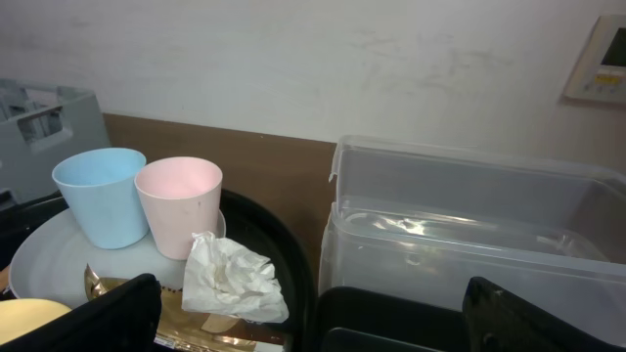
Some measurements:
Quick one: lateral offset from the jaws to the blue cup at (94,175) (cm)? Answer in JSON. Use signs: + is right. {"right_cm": -21.9}
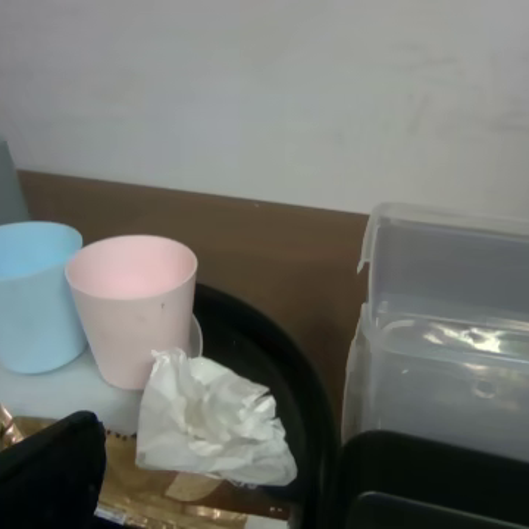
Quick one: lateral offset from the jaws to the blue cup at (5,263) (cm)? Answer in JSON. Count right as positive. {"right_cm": -21.9}
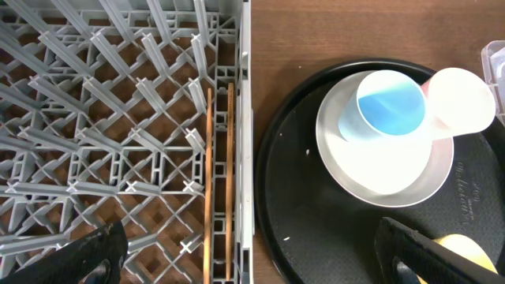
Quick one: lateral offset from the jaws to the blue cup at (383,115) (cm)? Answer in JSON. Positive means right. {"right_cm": 15.9}
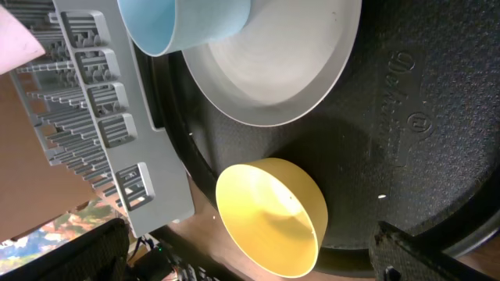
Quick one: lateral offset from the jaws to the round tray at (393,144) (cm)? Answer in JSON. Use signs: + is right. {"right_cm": 10.6}
